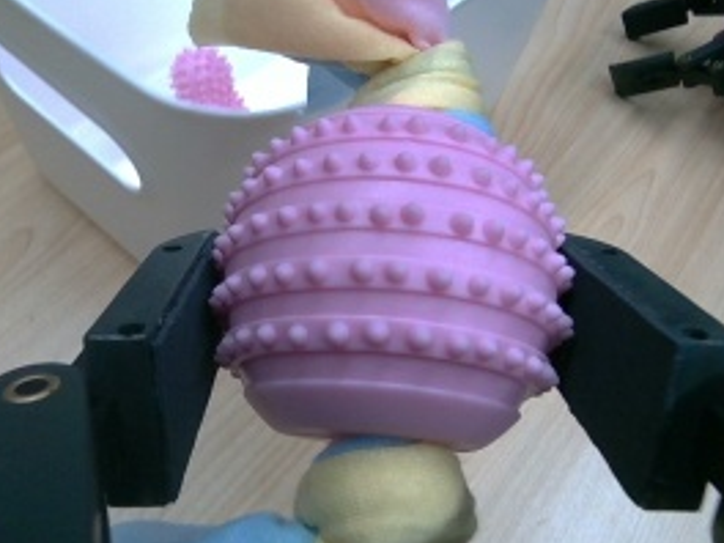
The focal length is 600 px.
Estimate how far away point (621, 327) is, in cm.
7.3
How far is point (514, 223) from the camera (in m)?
0.071
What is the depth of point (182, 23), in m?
0.349
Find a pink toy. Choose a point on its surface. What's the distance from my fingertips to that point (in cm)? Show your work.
Where the fingertips would meet: pixel (378, 275), depth ≈ 11.2 cm
Pink toy: pixel (399, 272), depth ≈ 6.3 cm
Ahead = object depth - fingertip depth = 6.3 - 11.2 = -4.9 cm
Right of the fingertips ≈ -0.2 cm
Down from the fingertips ≈ -0.3 cm
Total distance = √(ahead² + right² + down²) = √((-4.9)² + (-0.2)² + (-0.3)²) = 4.9 cm
